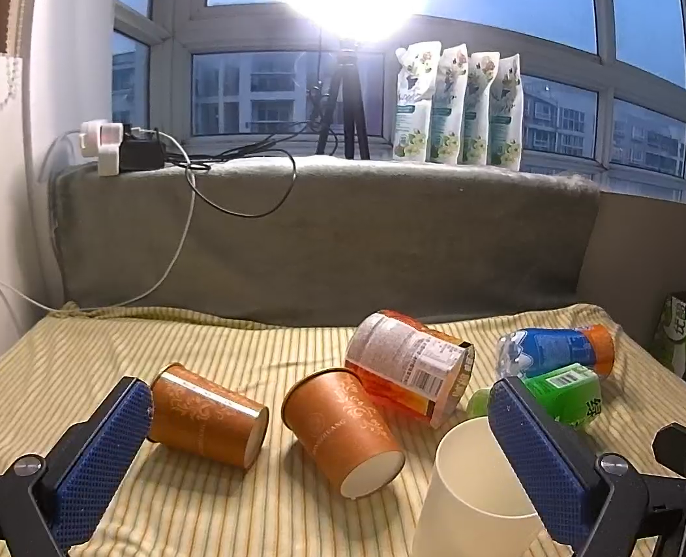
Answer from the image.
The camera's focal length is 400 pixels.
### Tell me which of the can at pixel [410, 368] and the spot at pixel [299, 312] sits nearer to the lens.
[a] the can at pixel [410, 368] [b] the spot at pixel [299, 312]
a

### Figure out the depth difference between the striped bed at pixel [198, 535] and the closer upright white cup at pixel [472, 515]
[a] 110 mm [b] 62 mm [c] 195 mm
b

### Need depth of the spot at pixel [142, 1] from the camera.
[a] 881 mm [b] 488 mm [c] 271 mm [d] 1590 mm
a

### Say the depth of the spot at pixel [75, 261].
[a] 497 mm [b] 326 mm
a

